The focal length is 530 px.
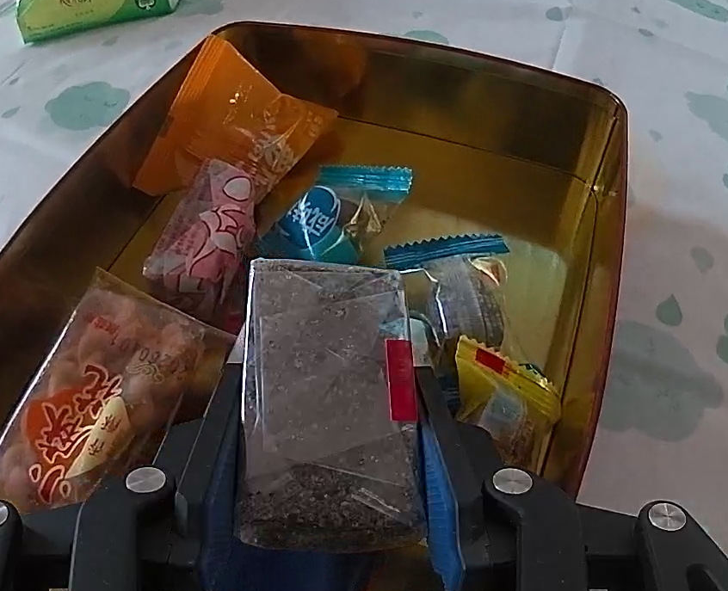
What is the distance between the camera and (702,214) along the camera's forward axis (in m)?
0.200

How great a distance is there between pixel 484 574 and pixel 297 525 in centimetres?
3.7

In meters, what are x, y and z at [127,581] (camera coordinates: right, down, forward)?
(-0.029, 0.038, 0.057)

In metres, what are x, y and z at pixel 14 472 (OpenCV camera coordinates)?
(-0.091, 0.050, 0.114)

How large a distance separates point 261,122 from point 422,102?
6.8cm

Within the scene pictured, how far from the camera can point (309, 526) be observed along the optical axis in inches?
3.59

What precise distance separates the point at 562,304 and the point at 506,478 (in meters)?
0.115

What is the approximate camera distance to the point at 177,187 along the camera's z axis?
19.8cm

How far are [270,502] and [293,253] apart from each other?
0.099 metres

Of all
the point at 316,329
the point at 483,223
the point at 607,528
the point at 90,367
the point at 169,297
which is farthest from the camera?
the point at 483,223

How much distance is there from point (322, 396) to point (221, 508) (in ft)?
0.100

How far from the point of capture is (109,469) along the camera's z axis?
0.118m

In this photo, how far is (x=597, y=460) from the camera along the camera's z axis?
0.151 metres

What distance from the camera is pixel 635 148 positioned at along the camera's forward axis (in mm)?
223

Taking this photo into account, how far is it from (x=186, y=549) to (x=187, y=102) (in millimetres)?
162

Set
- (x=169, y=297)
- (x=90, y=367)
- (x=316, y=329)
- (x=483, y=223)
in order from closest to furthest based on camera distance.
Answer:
(x=316, y=329), (x=90, y=367), (x=169, y=297), (x=483, y=223)

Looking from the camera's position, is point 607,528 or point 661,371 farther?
point 661,371

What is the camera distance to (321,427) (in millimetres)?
99

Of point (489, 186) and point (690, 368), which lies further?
point (489, 186)

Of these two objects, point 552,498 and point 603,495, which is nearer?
point 552,498

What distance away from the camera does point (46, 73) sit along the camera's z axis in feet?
0.960

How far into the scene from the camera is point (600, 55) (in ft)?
0.870

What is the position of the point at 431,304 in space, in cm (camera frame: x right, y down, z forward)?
(2.0, 0.3, 15.7)
